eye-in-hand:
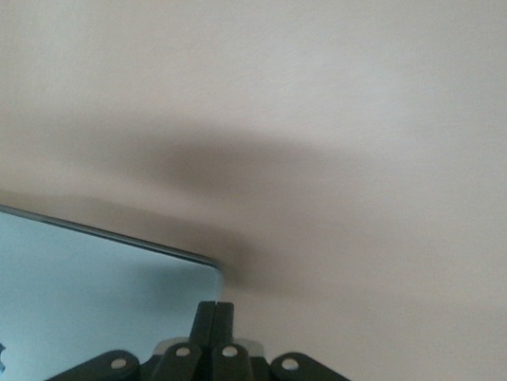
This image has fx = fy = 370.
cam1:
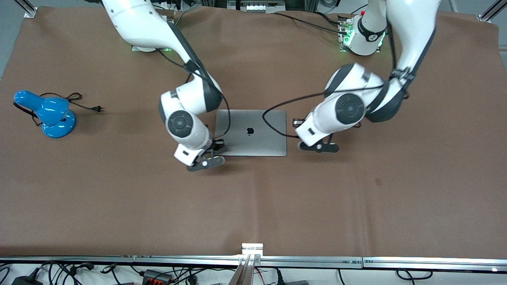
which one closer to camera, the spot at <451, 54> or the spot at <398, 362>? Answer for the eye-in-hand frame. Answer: spot at <451, 54>
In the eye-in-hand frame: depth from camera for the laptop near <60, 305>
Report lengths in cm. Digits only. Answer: 23.7
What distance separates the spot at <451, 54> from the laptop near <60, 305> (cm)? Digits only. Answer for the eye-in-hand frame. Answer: 28.5
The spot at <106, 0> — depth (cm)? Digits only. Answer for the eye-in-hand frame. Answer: 20.9
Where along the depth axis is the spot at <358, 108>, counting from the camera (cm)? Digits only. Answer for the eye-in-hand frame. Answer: 21.5
